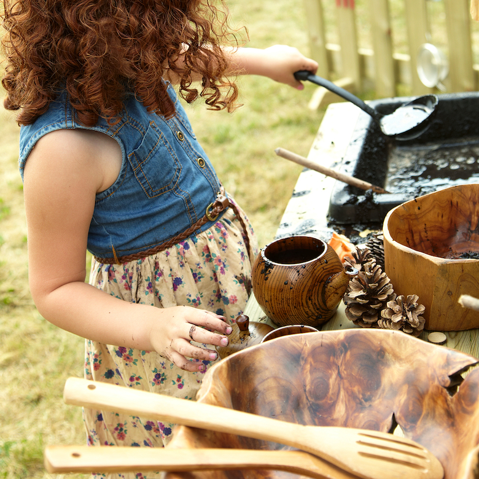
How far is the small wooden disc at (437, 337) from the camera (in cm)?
83.0
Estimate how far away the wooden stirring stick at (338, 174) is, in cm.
113.5
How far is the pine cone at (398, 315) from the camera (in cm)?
83.2
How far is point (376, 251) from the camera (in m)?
0.988
